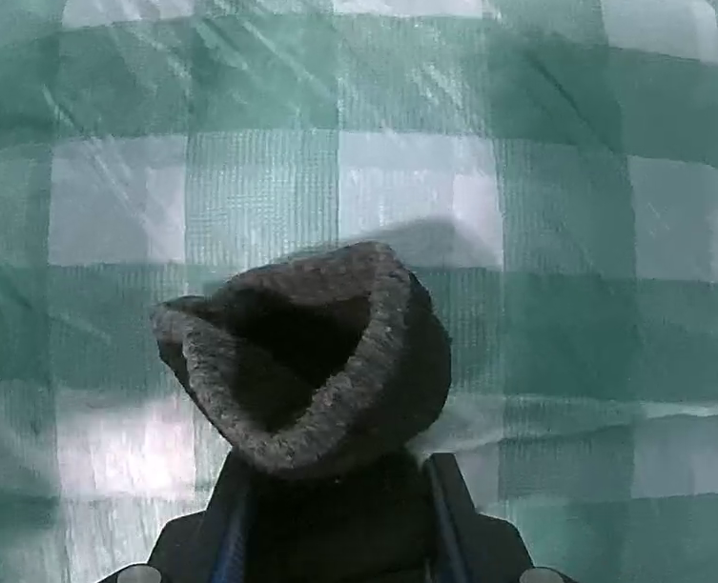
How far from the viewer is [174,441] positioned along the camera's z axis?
12.6 cm

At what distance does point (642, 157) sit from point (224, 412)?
109mm

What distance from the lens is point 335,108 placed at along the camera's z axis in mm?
126

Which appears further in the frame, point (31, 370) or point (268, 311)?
point (31, 370)

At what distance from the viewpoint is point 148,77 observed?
0.413 feet

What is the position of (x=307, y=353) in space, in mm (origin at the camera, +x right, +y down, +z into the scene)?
(-10, 12, 109)

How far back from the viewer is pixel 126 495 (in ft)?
0.41

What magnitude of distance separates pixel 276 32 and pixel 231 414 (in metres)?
0.09

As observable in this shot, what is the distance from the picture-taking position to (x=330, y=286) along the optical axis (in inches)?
3.96

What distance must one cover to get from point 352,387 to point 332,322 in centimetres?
2.3

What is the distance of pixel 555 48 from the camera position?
0.415 ft

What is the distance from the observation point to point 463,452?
0.13m

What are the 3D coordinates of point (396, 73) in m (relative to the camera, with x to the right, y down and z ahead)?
(0.009, -0.049, 0.126)

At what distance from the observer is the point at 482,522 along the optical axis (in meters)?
0.09

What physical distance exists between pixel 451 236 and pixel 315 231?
0.097ft

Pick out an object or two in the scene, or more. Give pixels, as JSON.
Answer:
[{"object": "dark grey sock", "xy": [317, 394]}]

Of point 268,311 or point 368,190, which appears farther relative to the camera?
point 368,190
